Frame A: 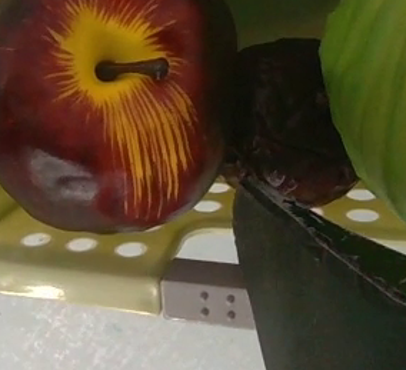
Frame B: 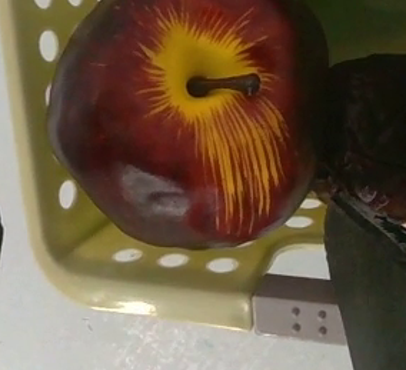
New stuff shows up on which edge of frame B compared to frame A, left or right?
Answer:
Left
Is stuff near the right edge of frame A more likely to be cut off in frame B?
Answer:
Yes
